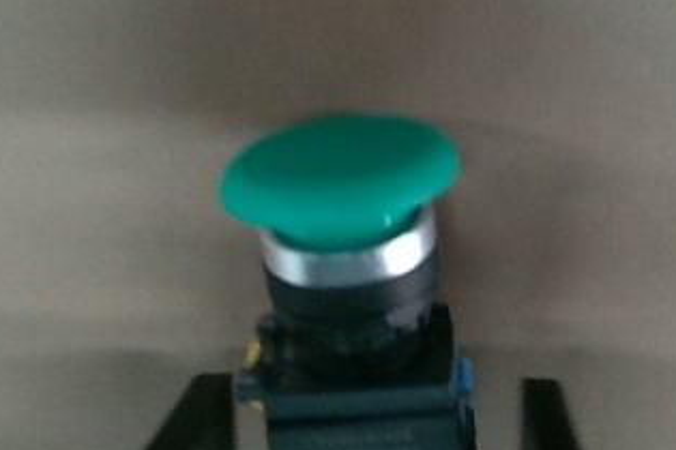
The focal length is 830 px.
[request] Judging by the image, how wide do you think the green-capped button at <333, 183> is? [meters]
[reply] 0.037
